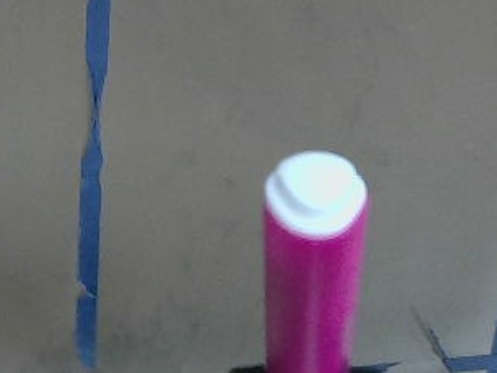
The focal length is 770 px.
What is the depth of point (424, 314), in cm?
42.4
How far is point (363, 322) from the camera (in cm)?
41.5
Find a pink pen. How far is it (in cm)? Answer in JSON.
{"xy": [317, 191], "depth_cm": 10.8}
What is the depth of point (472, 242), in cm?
41.8
